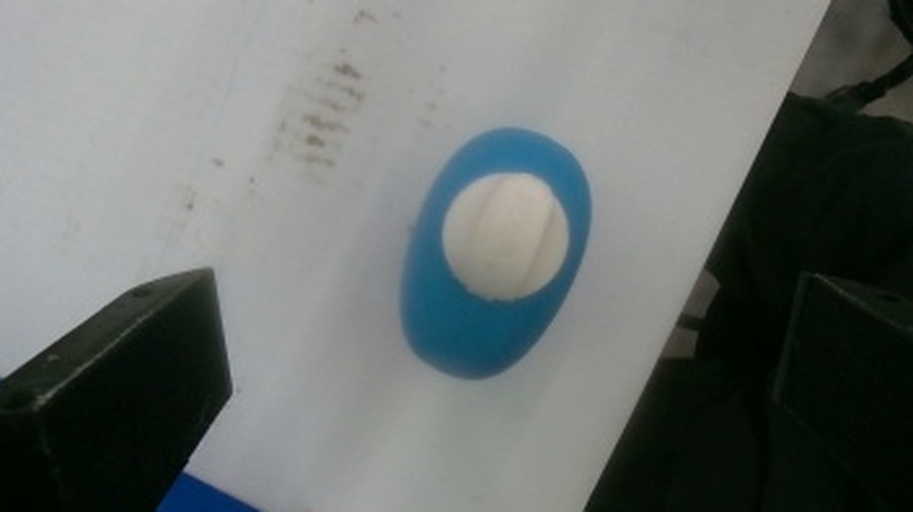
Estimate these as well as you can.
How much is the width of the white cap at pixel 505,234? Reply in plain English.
Close to 3.2 centimeters.
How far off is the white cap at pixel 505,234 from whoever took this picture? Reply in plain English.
It's about 13.9 centimeters away.
